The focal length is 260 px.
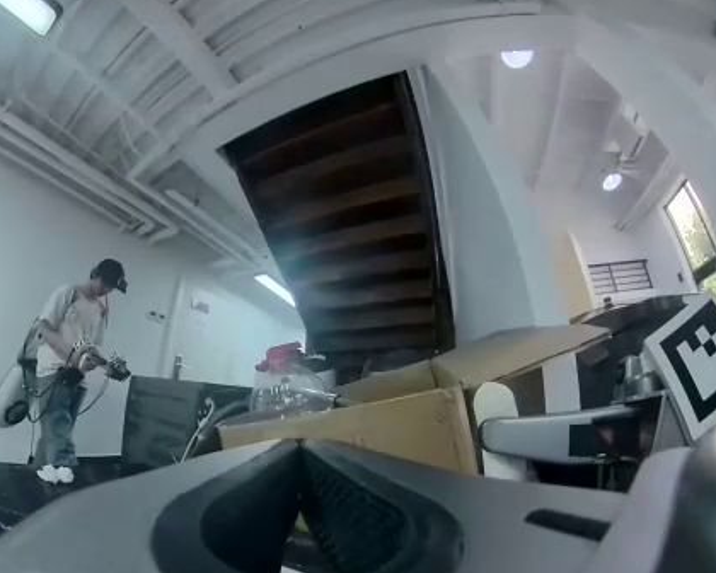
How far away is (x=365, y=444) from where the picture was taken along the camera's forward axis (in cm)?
39.0

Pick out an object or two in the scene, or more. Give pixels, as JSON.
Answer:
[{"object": "person", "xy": [74, 369]}]

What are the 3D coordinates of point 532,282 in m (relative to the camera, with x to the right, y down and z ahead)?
(0.474, -0.019, 0.666)

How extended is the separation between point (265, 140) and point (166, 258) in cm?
177.7

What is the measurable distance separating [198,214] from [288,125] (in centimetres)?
111.6

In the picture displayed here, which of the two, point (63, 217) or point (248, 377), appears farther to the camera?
point (248, 377)

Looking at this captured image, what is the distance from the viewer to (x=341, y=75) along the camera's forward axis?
4.098 feet

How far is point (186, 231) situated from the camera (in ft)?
7.628

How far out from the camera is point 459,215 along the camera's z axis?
1.506m

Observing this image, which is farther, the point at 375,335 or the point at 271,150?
the point at 375,335

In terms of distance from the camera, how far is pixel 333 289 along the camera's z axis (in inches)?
95.20

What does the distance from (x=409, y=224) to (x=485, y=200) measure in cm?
98.5

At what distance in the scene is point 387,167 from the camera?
68.91 inches

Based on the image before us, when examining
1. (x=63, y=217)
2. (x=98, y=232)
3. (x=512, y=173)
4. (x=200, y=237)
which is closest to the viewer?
(x=512, y=173)

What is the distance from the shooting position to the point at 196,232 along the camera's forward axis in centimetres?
233.5

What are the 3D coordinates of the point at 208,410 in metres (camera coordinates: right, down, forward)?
(-0.489, 0.419, 0.703)

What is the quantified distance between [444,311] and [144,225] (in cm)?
305.8

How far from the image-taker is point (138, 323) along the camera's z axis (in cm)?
191.5
